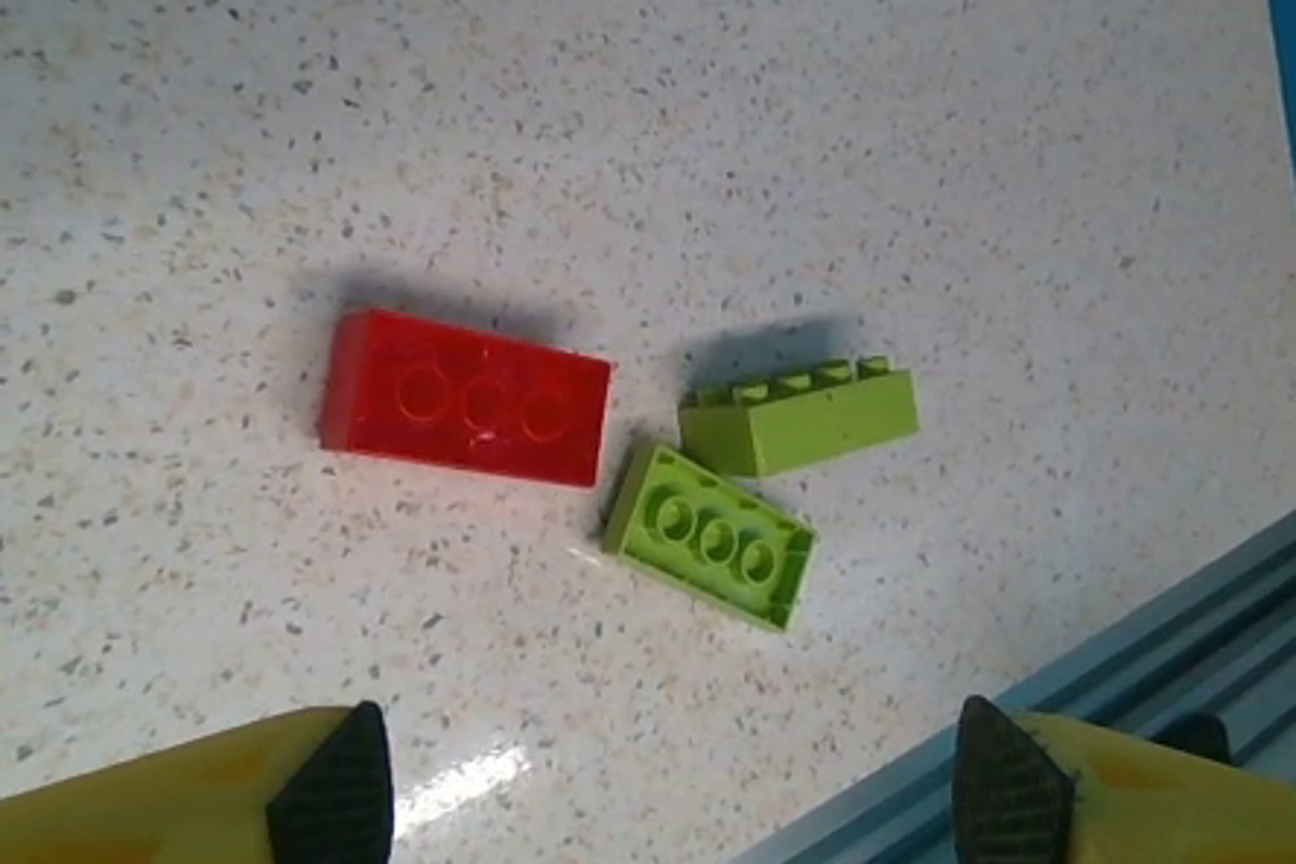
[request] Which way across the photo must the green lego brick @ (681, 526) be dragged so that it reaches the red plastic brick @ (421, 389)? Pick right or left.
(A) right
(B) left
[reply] (B) left
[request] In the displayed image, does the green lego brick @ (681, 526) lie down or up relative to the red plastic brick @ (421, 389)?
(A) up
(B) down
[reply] (B) down
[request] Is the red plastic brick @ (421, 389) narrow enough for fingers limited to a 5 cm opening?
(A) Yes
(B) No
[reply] (A) Yes
